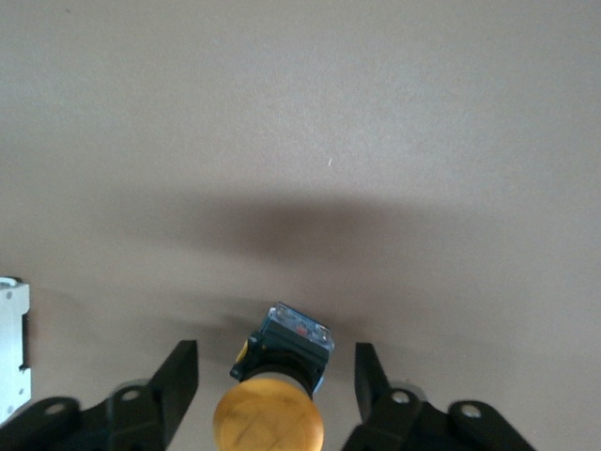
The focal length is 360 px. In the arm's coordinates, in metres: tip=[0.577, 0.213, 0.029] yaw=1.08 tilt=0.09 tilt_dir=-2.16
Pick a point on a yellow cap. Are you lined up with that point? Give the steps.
Yellow cap: pixel (264, 413)
Where the gripper would land: (278, 359)
Gap right in the image ≈ 0.002 m
Gap up in the image ≈ 0.005 m (measured parallel to the ground, though from here the point appears below the landing spot)
Image right, in the arm's axes = (cos(yaw), sin(yaw)) = (cos(1.08), sin(1.08)) = (0.471, 0.882)
Image up, in the arm's axes = (-sin(yaw), cos(yaw)) = (-0.882, 0.471)
Move = gap right * image right + gap up * image up = 0.002 * (0.471, 0.882) + 0.005 * (-0.882, 0.471) = (-0.003, 0.004) m
New position = tip + move = (0.577, 0.213) + (-0.003, 0.004) = (0.574, 0.217) m
Distance to move = sqrt((-0.003)^2 + 0.004^2) = 0.005 m
Lined up (within 0.02 m)? 0.005 < 0.02, so yes
